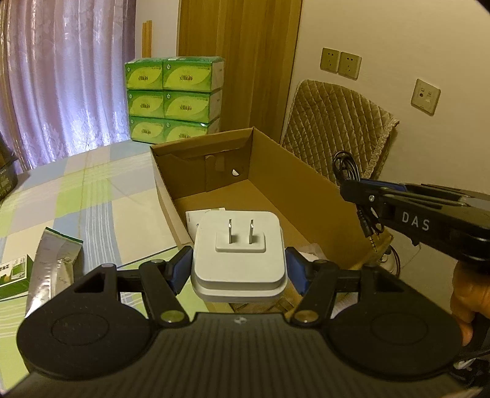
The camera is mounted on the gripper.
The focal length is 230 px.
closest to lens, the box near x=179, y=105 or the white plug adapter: the white plug adapter
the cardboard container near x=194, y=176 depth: 0.441 metres
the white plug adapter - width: 0.055 metres
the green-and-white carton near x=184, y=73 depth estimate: 0.488 metres
